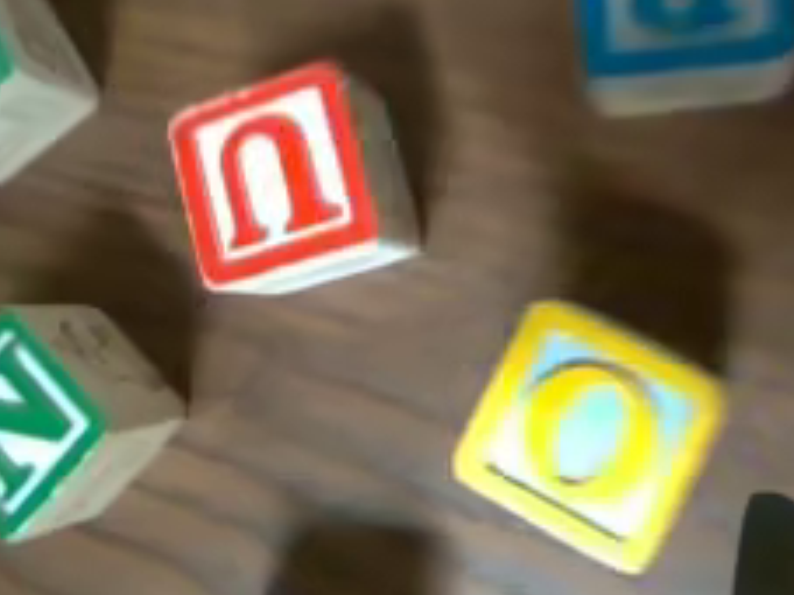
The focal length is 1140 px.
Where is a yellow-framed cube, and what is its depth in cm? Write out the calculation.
Location: (596, 425)
Edges: (489, 383), (689, 483)
Size in the image = sqrt((689 - 489)^2 + (483 - 383)^2) = 224 px
Real size: about 3.1 cm
Distance from the camera = focal length * real size / size in the image = 1140 * 3.1 / 224 = 15.8 cm
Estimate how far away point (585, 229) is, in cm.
19.4
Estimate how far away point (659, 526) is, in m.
0.157
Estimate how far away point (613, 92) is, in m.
0.174
